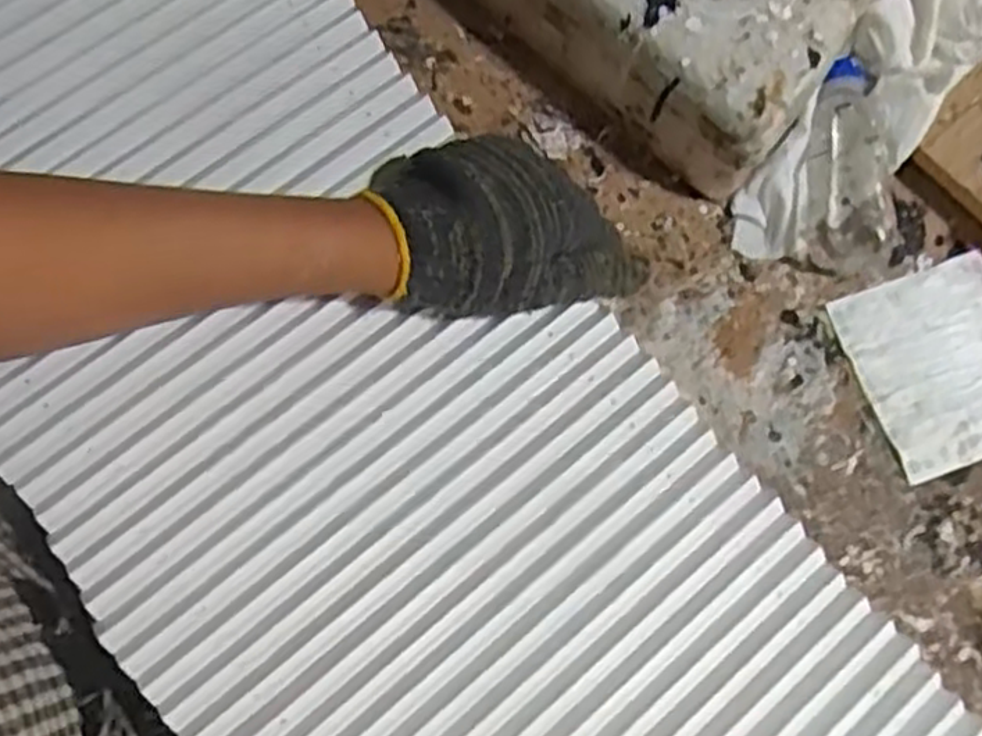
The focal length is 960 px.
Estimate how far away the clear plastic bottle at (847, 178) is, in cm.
61.6
